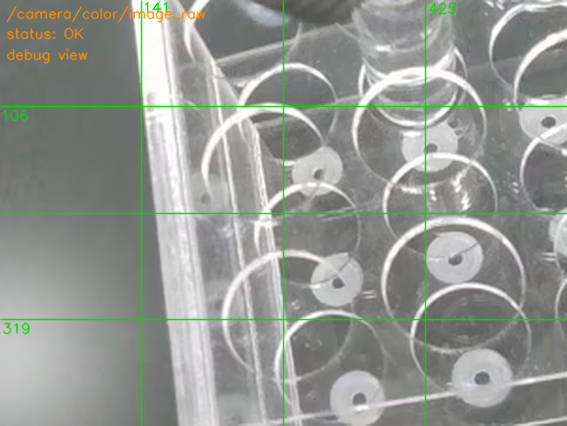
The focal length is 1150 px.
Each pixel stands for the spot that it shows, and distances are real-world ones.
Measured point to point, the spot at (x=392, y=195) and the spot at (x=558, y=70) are 4.2 centimeters apart.
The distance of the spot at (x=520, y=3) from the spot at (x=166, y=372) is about 10.7 centimeters.
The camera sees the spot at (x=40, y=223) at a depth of 25.5 centimeters.
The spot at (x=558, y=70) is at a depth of 24.0 centimeters.
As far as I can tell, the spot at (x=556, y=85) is 23.9 centimeters from the camera.
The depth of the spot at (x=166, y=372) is 23.9 centimeters.
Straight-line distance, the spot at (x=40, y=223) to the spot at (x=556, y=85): 11.4 centimeters.
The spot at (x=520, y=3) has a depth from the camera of 24.6 centimeters.
